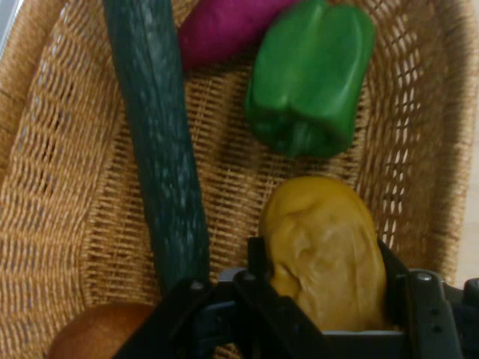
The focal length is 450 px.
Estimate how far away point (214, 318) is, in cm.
12.9
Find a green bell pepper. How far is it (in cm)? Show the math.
Position in the image: (315, 54)
Endpoints: (254, 66), (360, 90)
Span in pixels = sqrt((360 - 254)**2 + (90 - 66)**2) = 109 px
True span ~ 5.7 cm
Depth = focal length * true span / span in pixels = 450 * 5.7 / 109 = 23.5 cm
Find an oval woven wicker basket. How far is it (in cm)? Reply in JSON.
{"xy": [75, 253], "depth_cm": 29.0}
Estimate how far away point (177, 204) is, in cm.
24.5
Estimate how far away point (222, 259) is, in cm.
28.3
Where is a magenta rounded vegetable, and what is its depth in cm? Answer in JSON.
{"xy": [220, 28], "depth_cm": 27.8}
